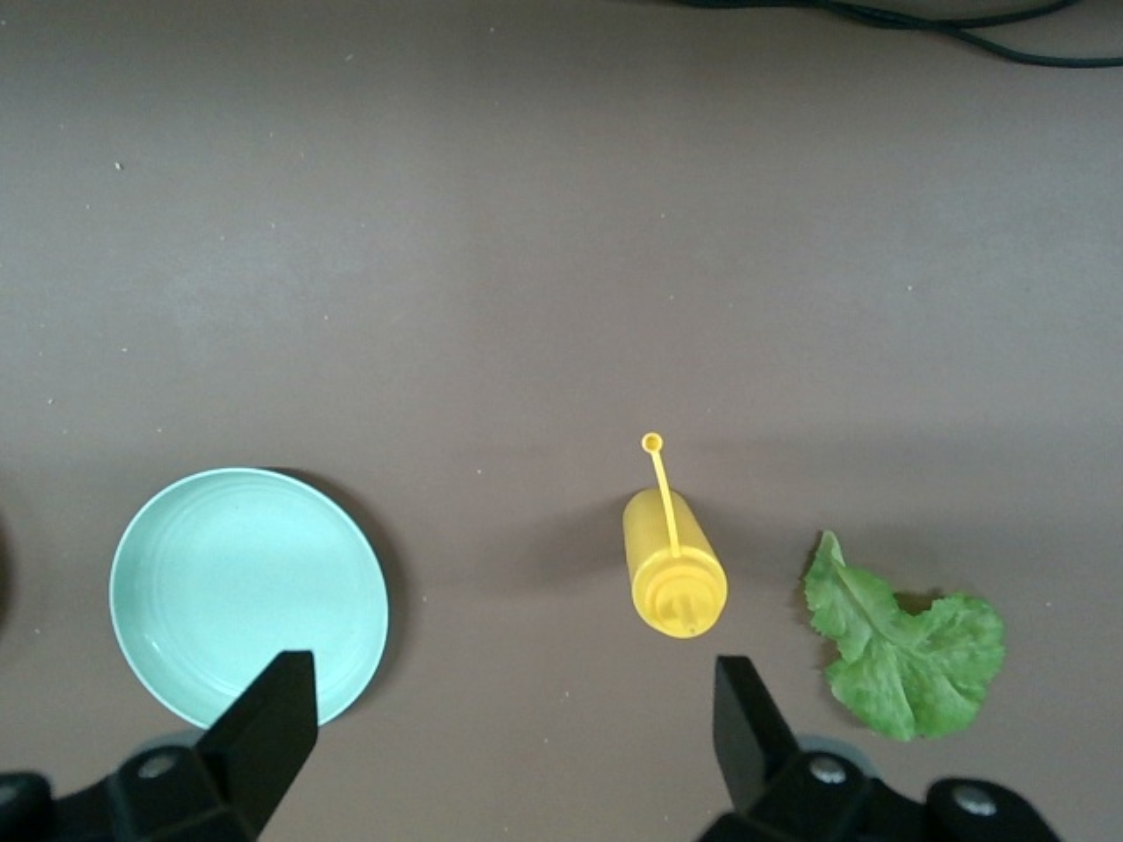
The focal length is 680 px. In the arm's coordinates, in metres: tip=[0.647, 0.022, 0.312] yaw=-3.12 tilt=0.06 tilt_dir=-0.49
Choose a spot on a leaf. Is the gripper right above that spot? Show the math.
Leaf: at (915, 674)
Spot straight below the gripper: (568, 469)
Error right in the image ≈ 0.243 m
Error up in the image ≈ -0.146 m
Image right, in the arm's axes = (cos(yaw), sin(yaw)) = (cos(-3.12), sin(-3.12)) = (-1.000, -0.022)
Image up, in the arm's axes = (-sin(yaw), cos(yaw)) = (0.022, -1.000)
Move = error right × image right + error up × image up = 0.243 × (-1.000, -0.022) + (-0.146) × (0.022, -1.000) = (-0.246, 0.141) m
Target = tip + move = (0.647, 0.022) + (-0.246, 0.141) = (0.401, 0.163) m
Length of the move = √((-0.246)² + 0.141²) = 0.284 m
Lined up (within 0.02 m)? 0.284 ≥ 0.02, so no
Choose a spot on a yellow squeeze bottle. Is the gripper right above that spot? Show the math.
Yellow squeeze bottle: at (679, 588)
Spot straight below the gripper: (568, 469)
Error right in the image ≈ 0.059 m
Error up in the image ≈ -0.035 m
Image right, in the arm's axes = (cos(yaw), sin(yaw)) = (cos(-3.12), sin(-3.12)) = (-1.000, -0.022)
Image up, in the arm's axes = (-sin(yaw), cos(yaw)) = (0.022, -1.000)
Move = error right × image right + error up × image up = 0.059 × (-1.000, -0.022) + (-0.035) × (0.022, -1.000) = (-0.060, 0.034) m
Target = tip + move = (0.647, 0.022) + (-0.060, 0.034) = (0.587, 0.056) m
Length of the move = √((-0.060)² + 0.034²) = 0.069 m
Lined up (within 0.02 m)? 0.069 ≥ 0.02, so no
